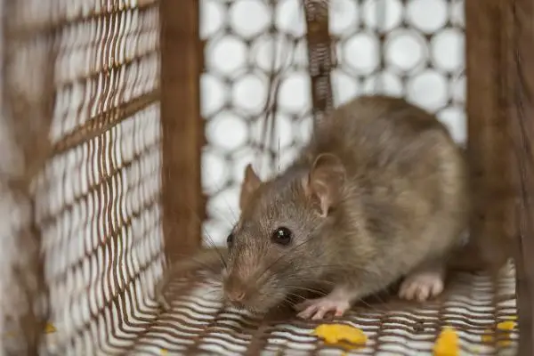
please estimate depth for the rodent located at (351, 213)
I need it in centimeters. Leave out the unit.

41.6

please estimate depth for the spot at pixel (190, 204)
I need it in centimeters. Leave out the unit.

47.6

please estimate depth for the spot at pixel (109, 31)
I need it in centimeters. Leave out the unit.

38.8

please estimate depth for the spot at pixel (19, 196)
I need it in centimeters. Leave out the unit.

30.2

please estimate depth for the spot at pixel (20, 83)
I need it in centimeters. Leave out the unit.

29.8

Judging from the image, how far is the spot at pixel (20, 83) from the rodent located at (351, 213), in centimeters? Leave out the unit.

15.2

